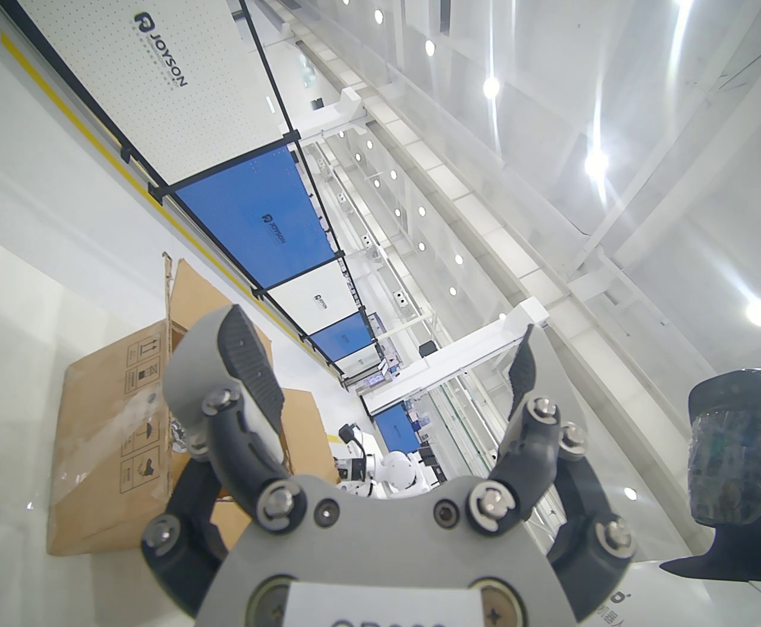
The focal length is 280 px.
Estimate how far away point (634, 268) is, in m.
5.63
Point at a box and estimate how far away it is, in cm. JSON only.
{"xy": [117, 464], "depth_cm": 27.9}
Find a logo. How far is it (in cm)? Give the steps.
Pixel: (268, 218)
Endpoints: (264, 214), (285, 242)
Size in pixels = √((285 - 264)² + (242 - 214)²) = 35 px
Real size ≈ 35.1 cm
Distance from the camera = focal length · real size / size in pixels = 280 · 35.1 / 35 = 280.8 cm
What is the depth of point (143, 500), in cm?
25.7
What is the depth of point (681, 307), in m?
5.08
